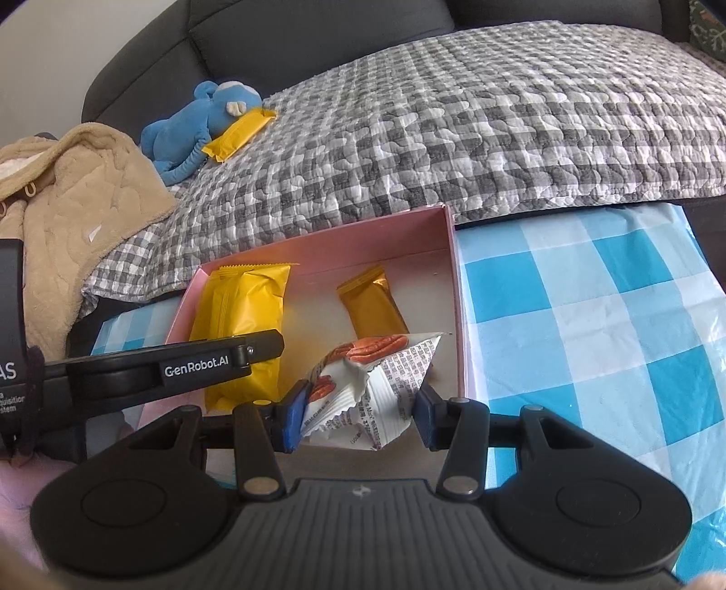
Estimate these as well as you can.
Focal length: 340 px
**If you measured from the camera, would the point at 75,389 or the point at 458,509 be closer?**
point at 458,509

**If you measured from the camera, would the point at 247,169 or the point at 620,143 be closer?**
point at 620,143

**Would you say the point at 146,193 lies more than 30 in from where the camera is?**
no

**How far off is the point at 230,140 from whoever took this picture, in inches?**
18.6

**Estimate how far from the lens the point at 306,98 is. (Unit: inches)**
20.2

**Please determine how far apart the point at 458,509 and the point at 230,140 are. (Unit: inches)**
22.5

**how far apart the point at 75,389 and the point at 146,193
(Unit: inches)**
21.7

